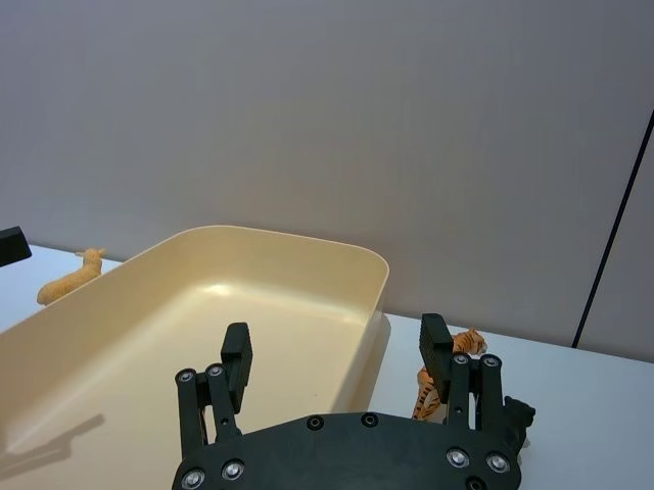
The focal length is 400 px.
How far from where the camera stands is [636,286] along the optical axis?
37.1 centimetres

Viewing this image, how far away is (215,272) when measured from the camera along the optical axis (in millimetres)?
484

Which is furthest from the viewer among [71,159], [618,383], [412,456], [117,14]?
[71,159]

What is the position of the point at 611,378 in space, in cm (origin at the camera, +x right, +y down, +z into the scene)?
(26.5, 12.3, 37.0)

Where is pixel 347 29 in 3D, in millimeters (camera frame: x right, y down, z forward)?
(19, -185, 342)

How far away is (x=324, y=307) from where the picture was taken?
454 mm

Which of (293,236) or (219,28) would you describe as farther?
(293,236)

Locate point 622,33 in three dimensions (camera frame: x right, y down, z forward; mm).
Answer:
(222, -159, 299)

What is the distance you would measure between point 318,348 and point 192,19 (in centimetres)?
34.0

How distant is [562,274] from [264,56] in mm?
353

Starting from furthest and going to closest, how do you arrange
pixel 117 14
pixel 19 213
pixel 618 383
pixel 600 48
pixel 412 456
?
pixel 19 213, pixel 117 14, pixel 618 383, pixel 600 48, pixel 412 456

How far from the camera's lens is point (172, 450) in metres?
0.312

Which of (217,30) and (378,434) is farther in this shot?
(217,30)

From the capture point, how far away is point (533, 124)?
13.39 inches

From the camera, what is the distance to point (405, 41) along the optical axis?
33.3 centimetres

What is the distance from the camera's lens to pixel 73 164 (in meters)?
0.511

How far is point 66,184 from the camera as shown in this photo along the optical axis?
0.528 metres

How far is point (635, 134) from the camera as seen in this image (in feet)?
1.069

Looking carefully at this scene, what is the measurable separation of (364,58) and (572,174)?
20.9 cm

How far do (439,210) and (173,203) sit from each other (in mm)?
316

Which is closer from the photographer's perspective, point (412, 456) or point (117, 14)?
point (412, 456)

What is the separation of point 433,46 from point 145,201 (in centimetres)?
37.7

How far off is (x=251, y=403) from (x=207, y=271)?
187 mm
